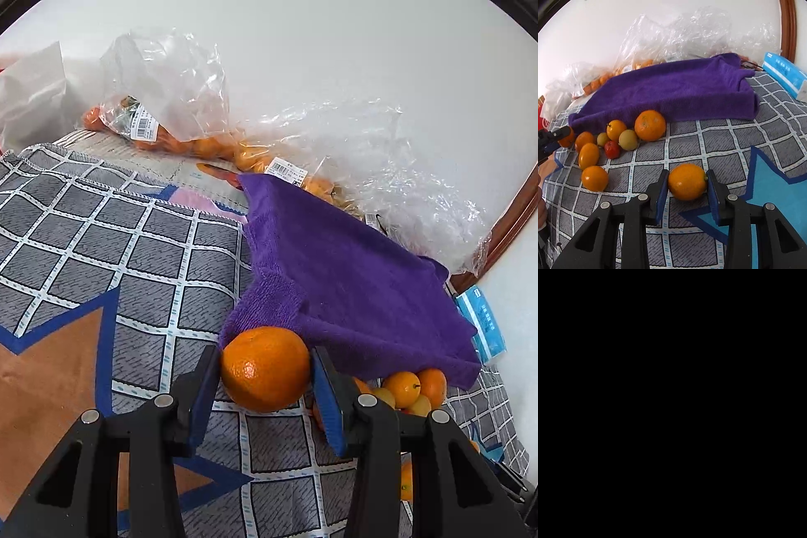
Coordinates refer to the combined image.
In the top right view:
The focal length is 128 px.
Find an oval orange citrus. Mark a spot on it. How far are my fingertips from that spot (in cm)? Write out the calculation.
Where the fingertips would meet: at (688, 176), depth ≈ 12.9 cm
Oval orange citrus: at (687, 181), depth ≈ 9.5 cm
Forward = object depth − fingertip depth = 9.5 − 12.9 = -3.4 cm
Right of the fingertips ≈ -0.1 cm
Down from the fingertips ≈ -0.5 cm
Total distance = √(forward² + right² + down²) = √((-3.4)² + (-0.1)² + (-0.5)²) = 3.4 cm
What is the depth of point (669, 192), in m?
0.116
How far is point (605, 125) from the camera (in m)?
0.177
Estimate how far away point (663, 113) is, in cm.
17.1
